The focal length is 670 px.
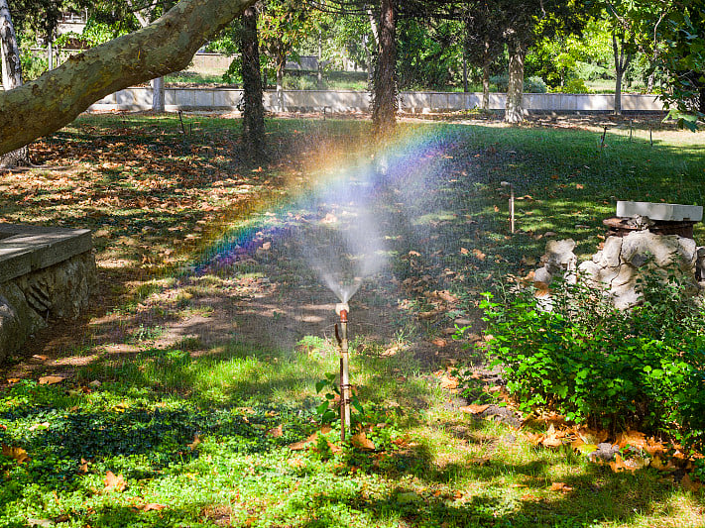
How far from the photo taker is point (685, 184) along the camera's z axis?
15.3 m

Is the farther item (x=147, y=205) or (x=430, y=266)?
(x=147, y=205)

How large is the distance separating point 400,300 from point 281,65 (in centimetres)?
2643

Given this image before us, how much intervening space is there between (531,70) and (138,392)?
44775 mm

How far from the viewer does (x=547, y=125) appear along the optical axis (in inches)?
1154

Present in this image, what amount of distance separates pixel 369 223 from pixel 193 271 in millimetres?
3914

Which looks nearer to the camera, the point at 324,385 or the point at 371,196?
the point at 324,385

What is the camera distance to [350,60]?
70.6 metres

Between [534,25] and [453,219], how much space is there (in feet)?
34.5

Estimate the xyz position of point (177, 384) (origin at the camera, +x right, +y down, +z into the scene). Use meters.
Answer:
(-1.59, 1.10, 6.09)

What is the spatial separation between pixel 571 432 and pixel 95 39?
92.1 ft

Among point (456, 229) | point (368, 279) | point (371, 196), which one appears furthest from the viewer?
point (371, 196)

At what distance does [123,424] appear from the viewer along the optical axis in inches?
205

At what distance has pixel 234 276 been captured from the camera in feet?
31.5

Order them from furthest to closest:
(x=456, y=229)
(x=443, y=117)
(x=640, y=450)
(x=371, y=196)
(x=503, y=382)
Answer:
(x=443, y=117)
(x=371, y=196)
(x=456, y=229)
(x=503, y=382)
(x=640, y=450)

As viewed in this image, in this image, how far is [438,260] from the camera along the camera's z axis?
1025 centimetres

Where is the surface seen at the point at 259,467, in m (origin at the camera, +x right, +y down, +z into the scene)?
(-0.64, 1.40, 4.61)

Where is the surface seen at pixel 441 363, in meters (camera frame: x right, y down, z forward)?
(0.89, 0.99, 6.68)

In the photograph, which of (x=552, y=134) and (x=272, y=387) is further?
(x=552, y=134)

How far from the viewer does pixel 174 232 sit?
11.6 metres

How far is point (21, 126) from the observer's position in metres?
3.81

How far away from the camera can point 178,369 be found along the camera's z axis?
6.40 m

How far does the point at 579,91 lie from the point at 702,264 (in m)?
42.4
